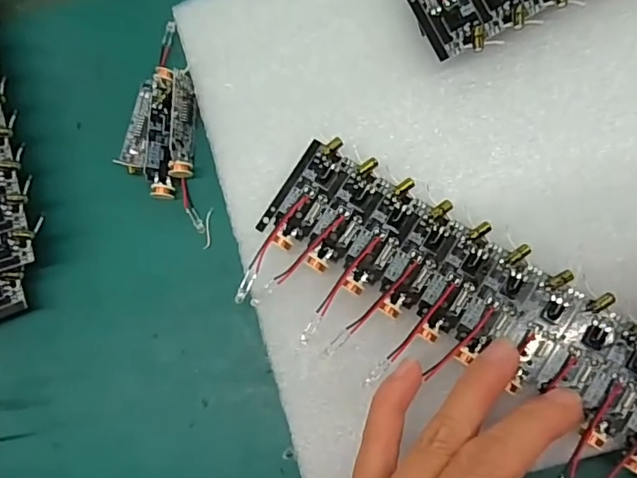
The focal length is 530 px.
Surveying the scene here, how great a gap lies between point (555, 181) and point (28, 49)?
0.236m

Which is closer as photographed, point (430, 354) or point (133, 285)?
point (430, 354)

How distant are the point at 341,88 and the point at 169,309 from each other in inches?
4.56

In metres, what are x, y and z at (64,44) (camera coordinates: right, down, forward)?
(-0.118, -0.090, 0.254)

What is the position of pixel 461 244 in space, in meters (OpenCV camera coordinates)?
(0.052, 0.002, 0.192)

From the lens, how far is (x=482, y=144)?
0.658 ft

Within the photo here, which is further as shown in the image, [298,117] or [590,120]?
[298,117]

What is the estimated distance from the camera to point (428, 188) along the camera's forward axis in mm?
199

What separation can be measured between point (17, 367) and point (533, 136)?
0.760 ft

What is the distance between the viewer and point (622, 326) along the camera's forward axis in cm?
17.9

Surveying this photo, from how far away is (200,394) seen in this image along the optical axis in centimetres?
21.4

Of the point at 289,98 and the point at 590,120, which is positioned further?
the point at 289,98

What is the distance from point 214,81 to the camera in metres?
0.225

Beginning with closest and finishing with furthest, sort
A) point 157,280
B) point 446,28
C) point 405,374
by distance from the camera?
point 405,374
point 446,28
point 157,280

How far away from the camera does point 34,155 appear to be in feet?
0.770

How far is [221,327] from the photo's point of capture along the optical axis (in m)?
0.219

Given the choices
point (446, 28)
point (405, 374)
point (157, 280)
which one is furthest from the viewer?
point (157, 280)

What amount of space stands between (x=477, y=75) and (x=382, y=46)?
39mm

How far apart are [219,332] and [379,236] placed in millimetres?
77

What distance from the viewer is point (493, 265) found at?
0.190m

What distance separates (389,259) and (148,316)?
10.5cm

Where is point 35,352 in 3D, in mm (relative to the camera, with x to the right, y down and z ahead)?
(-122, 49, 229)

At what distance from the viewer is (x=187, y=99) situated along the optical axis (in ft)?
0.746
